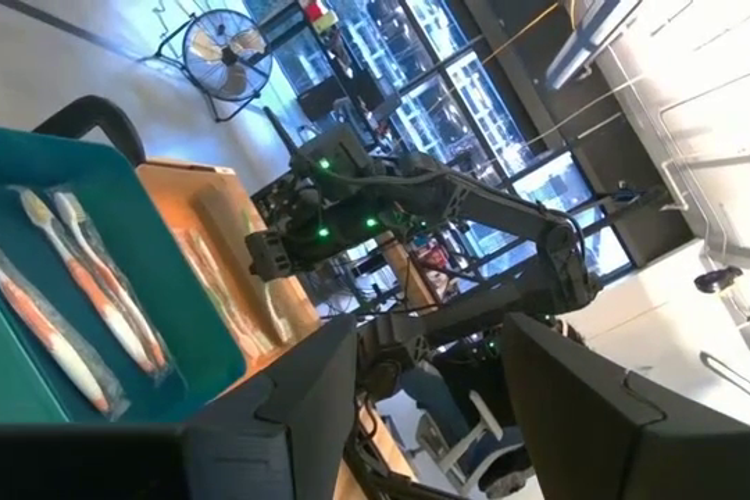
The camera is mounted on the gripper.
1. Suppose the teal tray at pixel <9, 382> gets bumped leftward in the photo. Does that move it toward the centre? Format: JSON
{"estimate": "no"}
2. Which side should I shove the teal tray at pixel <9, 382> from, left or right, so it slides out of the frame across the closer side edge? Format: JSON
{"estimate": "right"}
